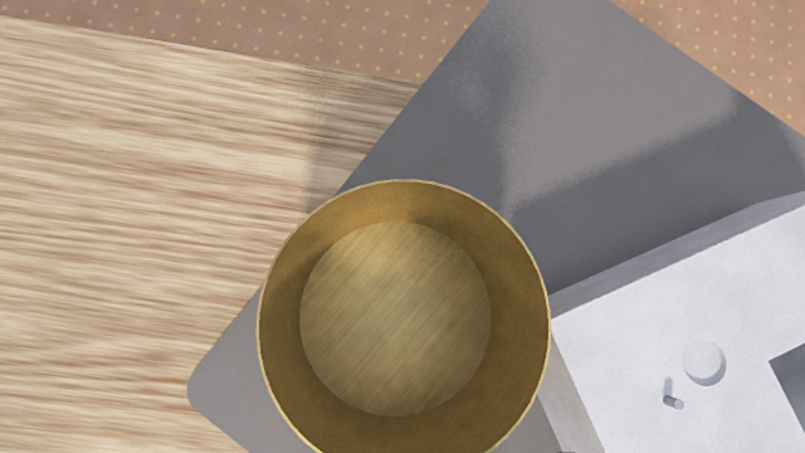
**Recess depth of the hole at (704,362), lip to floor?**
About 0.3 cm.

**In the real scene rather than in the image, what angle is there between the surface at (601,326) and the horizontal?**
About 0°.

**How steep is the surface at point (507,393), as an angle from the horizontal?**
About 90°.

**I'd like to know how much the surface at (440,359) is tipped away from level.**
About 0°.

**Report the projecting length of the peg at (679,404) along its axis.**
About 0.9 cm.

